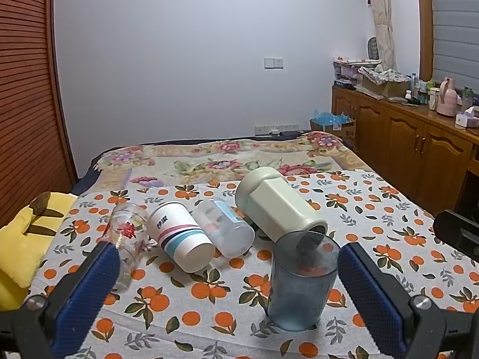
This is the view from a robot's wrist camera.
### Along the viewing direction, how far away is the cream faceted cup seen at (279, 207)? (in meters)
0.36

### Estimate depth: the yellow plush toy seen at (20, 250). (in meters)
0.44

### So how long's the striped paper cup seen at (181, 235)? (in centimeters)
10

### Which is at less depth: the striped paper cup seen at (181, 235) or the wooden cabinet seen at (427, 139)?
striped paper cup

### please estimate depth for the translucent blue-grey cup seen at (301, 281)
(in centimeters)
21

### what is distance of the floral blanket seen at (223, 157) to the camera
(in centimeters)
140

